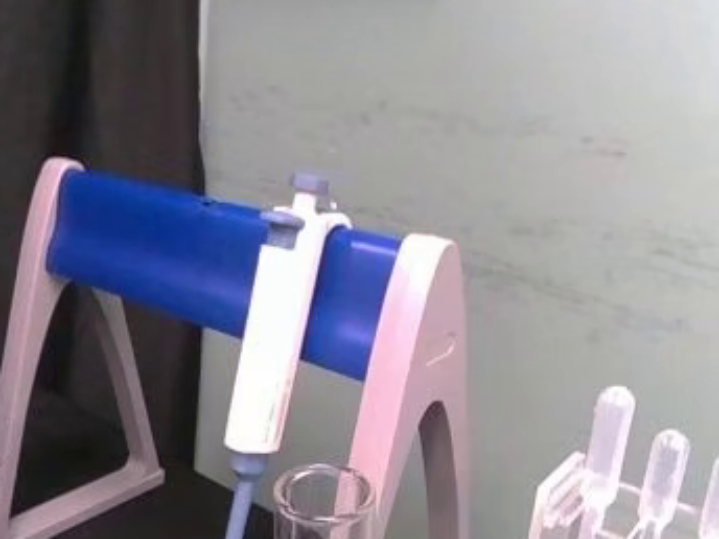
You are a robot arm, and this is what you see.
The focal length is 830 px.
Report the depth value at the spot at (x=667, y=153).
70.4 centimeters
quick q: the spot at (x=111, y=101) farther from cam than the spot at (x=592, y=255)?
Yes
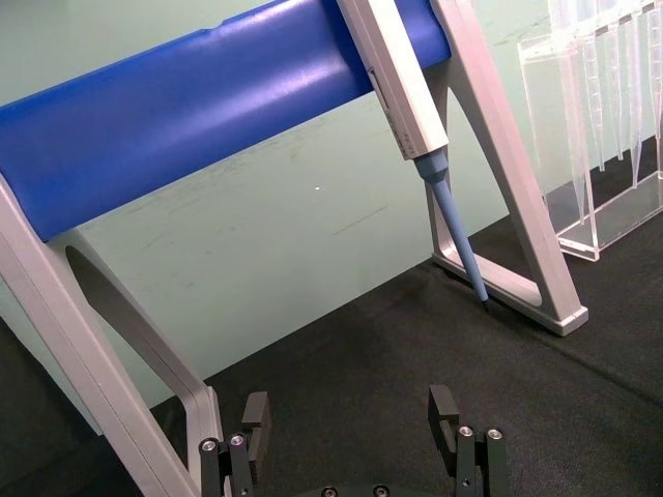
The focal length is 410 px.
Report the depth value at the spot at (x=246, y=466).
13.0 centimeters
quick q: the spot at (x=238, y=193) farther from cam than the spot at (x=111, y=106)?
Yes
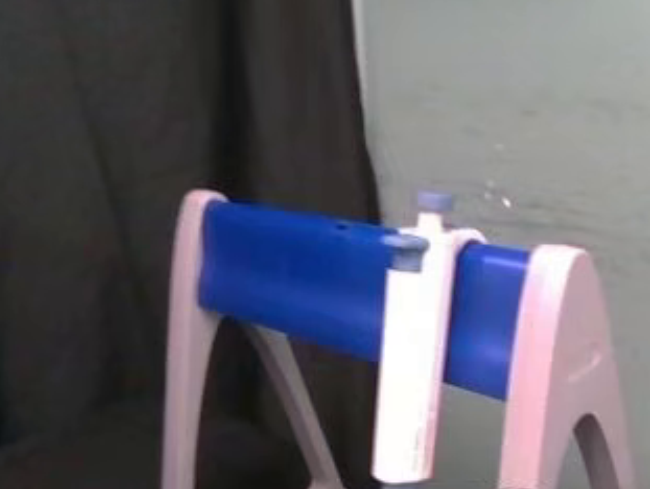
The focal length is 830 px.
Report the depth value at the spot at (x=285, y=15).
91.8 centimeters
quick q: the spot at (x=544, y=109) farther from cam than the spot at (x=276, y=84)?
No
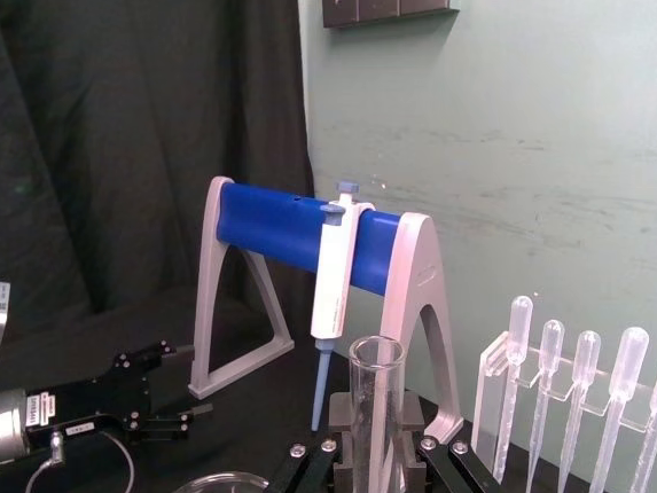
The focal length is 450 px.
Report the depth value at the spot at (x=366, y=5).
75.1 centimeters
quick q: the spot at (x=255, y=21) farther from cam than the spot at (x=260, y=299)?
No
